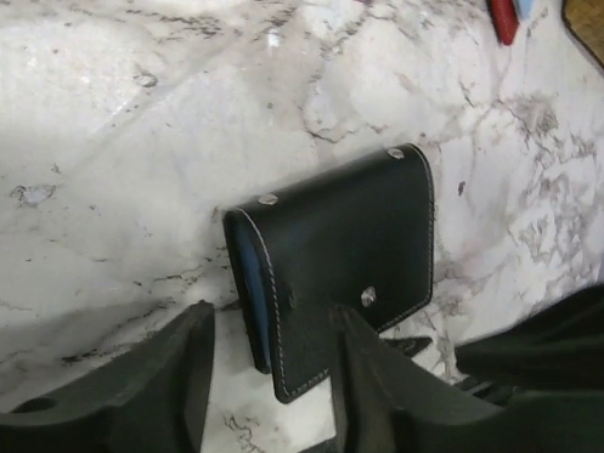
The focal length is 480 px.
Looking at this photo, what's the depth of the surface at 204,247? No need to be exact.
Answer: 164 mm
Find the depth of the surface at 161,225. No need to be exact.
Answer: 151 mm
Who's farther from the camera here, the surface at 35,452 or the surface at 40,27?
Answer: The surface at 40,27
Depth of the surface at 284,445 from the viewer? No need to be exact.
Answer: 215 mm
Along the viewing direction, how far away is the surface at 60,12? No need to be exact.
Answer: 121 mm
